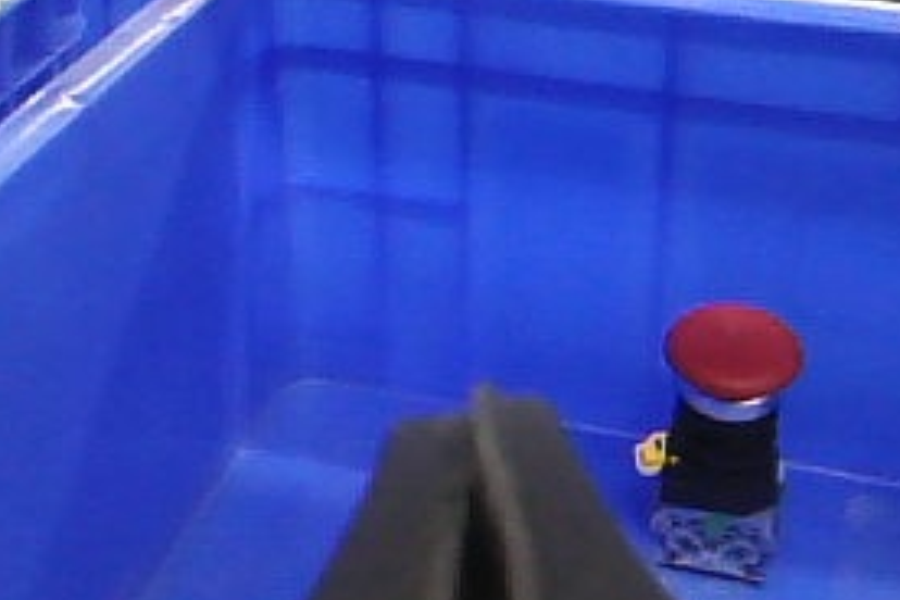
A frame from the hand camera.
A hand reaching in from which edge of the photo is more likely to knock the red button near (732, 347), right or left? Right.
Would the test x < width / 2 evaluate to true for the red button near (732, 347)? No.
